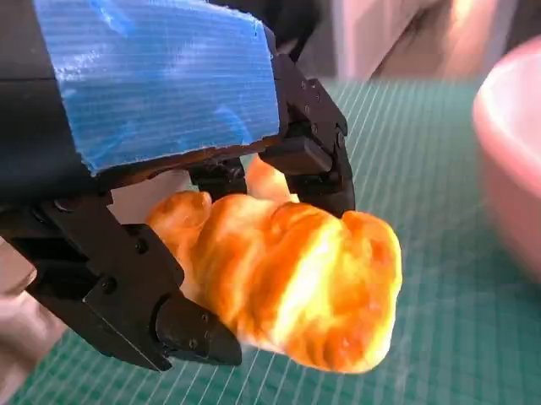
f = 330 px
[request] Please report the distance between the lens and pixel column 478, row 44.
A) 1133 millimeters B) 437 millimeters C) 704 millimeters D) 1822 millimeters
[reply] D) 1822 millimeters
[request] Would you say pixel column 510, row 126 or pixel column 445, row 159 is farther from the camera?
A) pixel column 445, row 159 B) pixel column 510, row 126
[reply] A) pixel column 445, row 159
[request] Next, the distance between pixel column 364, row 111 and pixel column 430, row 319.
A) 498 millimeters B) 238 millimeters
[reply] B) 238 millimeters
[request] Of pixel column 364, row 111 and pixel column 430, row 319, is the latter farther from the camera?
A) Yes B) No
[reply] B) No
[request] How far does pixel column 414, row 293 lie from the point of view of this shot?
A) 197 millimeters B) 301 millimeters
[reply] A) 197 millimeters
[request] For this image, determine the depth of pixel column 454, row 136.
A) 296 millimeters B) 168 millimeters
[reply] A) 296 millimeters
